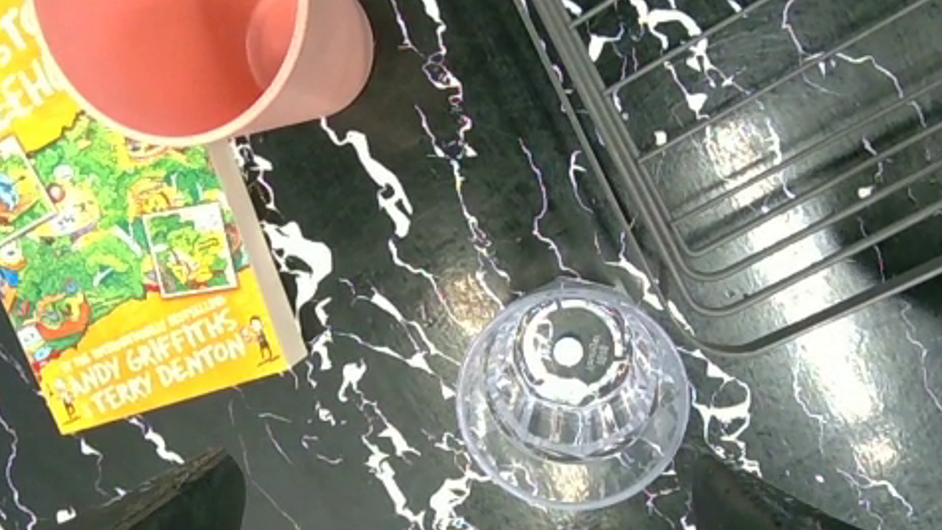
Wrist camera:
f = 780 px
Prompt: With y growing downward, would a filter keeping objects whose y is smaller than the y of the orange-green booklet keep the pink cup?
Response: Yes

Prompt: Compared with panning right, does panning the camera left carry less or more chance of the orange-green booklet blocking the middle of the view?
Response: More

Prompt: Moving sideways at a steady speed, the orange-green booklet would exit the picture quickest by heading which way, left or right?
Response: Left

Prompt: If I draw an arrow from the pink cup to the gripper, does it point left or right?
Response: Right

Prompt: If objects in the photo were listed from top to bottom, which of the orange-green booklet or the pink cup would come later?
Response: The orange-green booklet

